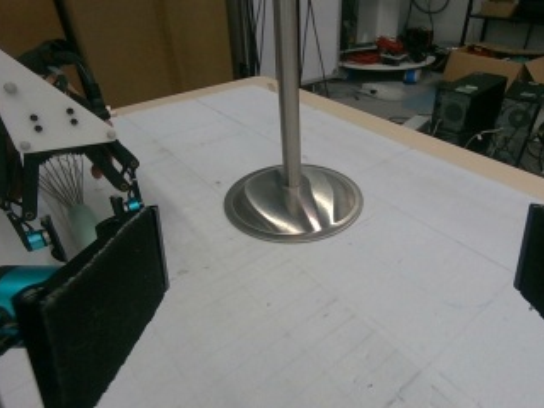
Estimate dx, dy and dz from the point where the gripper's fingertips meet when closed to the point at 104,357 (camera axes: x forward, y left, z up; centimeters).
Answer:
(-4.3, 4.8, -2.1)

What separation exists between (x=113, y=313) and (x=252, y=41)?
2056 millimetres

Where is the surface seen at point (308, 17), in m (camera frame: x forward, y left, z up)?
(2.604, -0.264, 1.326)

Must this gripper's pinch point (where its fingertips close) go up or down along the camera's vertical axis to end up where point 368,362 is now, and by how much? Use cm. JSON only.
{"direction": "down", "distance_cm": 9.8}

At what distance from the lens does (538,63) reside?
2.201m

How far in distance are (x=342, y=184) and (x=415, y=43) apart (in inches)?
126.02

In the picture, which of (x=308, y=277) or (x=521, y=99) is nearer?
(x=308, y=277)

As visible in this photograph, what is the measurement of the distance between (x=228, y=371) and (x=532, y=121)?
1.779 m

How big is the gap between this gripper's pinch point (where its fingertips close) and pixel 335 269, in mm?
208

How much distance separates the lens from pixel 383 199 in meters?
0.390

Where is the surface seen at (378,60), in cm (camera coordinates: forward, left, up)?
(294.1, -86.9, 117.1)

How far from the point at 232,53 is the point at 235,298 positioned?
192.6cm

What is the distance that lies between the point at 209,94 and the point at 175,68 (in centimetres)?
129.2

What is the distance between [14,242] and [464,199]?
0.453 meters

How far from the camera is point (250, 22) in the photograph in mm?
1856

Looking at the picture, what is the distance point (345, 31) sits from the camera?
3058 millimetres

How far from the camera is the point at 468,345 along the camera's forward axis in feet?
0.789

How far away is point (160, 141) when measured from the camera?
54.6 cm

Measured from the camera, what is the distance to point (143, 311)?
8.2cm

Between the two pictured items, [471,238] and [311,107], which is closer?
[471,238]

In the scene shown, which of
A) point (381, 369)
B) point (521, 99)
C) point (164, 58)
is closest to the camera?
point (381, 369)

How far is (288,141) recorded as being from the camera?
0.357m

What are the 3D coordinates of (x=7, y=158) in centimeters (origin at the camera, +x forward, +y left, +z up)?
(28.5, 19.3, 3.3)

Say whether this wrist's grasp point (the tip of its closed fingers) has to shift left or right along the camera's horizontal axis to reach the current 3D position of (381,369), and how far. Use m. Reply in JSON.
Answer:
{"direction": "right", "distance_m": 0.053}

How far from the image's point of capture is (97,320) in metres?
0.067

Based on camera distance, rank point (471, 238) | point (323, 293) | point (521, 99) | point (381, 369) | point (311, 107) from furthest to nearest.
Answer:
point (521, 99) > point (311, 107) > point (471, 238) > point (323, 293) > point (381, 369)

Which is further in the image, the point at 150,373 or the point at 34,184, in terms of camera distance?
the point at 34,184
